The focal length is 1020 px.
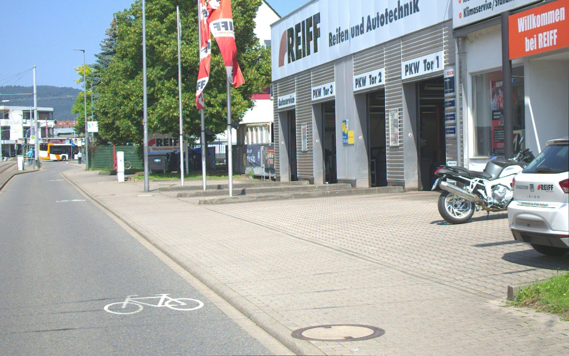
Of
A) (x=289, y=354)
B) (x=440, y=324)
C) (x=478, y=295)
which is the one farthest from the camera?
(x=478, y=295)

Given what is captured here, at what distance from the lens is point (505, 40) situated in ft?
74.5

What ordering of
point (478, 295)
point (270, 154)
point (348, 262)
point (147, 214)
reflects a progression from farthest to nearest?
point (270, 154), point (147, 214), point (348, 262), point (478, 295)

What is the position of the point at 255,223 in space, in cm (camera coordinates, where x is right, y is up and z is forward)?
(-54, -95, 1967)

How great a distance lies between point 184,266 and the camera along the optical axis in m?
13.5

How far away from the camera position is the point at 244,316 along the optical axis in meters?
9.57

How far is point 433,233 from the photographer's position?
1563 cm

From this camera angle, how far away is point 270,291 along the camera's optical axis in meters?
10.6

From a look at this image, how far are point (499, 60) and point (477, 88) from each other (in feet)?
4.30

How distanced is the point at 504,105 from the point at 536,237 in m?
13.0

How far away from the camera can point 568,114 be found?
21294mm

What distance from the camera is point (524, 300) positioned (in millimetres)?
9206

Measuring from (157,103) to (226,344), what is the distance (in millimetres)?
41675

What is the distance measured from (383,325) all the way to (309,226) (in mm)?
9814

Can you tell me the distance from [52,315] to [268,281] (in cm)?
269

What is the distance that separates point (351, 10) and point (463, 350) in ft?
88.4

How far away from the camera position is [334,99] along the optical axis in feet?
118

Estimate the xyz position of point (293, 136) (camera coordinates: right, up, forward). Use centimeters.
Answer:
(48, 160, 4278)

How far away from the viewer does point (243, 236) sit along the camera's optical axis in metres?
17.1

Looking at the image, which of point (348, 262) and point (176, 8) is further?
point (176, 8)

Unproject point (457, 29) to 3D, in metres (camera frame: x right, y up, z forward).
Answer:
(4.33, 3.56, 25.20)

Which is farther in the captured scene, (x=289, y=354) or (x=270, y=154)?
(x=270, y=154)
